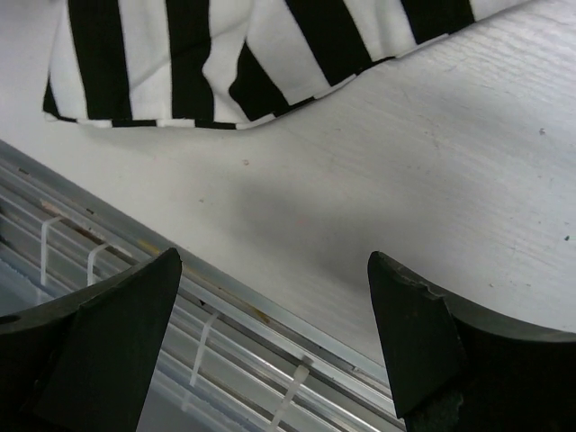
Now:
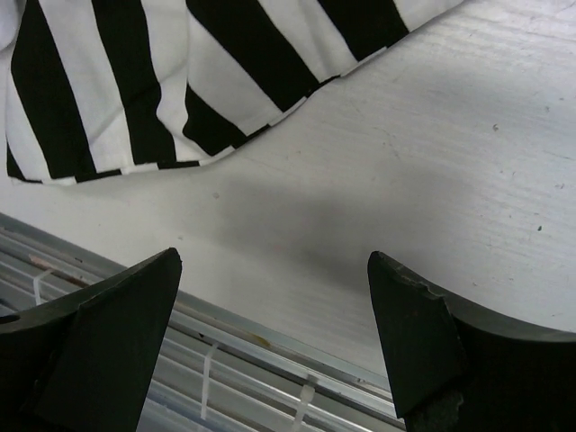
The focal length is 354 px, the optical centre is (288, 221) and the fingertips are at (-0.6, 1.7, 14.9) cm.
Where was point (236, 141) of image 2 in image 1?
[278, 109]
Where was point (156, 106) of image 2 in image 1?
[203, 62]
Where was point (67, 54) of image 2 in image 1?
out of view
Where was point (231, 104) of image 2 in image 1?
[282, 69]
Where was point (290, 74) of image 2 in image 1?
[346, 48]
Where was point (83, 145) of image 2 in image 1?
[124, 90]
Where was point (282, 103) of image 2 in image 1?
[331, 77]
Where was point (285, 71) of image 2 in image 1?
[342, 44]
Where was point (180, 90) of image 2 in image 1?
[232, 48]
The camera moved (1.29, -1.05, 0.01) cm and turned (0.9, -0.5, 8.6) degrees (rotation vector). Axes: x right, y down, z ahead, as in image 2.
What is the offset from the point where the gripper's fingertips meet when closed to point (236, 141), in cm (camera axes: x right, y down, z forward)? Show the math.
Same point in image 1: (278, 109)
Lens distortion: small
Without the rotation = (278, 109) rotated by (-0.9, 0.5, -8.6) degrees = (265, 118)
Disparity in x = 265 − 236 = 29 px
Pixels from centre = 265 − 288 = -23 px
Depth = (focal length × move right − pixels from centre × move ahead) ÷ disparity = (354 × 1.29 − (-23) × 0.01) ÷ 29 = (456.66 − (-0.23)) ÷ 29 = 456.89 ÷ 29 = 15.8 cm
Right of the camera = (x − centre x) × depth ÷ focal length = (236 − 288) × 15.8 ÷ 354 = -2.3 cm
Down from the camera = (y − centre y) × depth ÷ focal length = (141 − 221) × 15.8 ÷ 354 = -3.6 cm
From the fingertips = (right, down, depth) − fingertips = (-2.3, -3.6, 15.8) − (-0.6, 1.7, 14.9) = (-1.7, -5.3, 0.9) cm
Between the fingers? no
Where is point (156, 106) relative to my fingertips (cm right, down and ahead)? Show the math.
Same point in image 1: (203, 62)
Lens distortion: small
Without the rotation = (203, 62) rotated by (-0.9, 0.5, -8.6) degrees = (185, 83)
Disparity in x = 185 − 156 = 29 px
Pixels from centre = 185 − 288 = -103 px
Depth = (focal length × move right − pixels from centre × move ahead) ÷ disparity = (354 × 1.29 − (-103) × 0.01) ÷ 29 = (456.66 − (-1.03)) ÷ 29 = 457.69 ÷ 29 = 15.8 cm
Right of the camera = (x − centre x) × depth ÷ focal length = (156 − 288) × 15.8 ÷ 354 = -5.9 cm
Down from the camera = (y − centre y) × depth ÷ focal length = (106 − 221) × 15.8 ÷ 354 = -5.1 cm
From the fingertips = (right, down, depth) − fingertips = (-5.9, -5.1, 15.8) − (-0.6, 1.7, 14.9) = (-5.3, -6.8, 0.9) cm
Between the fingers? no
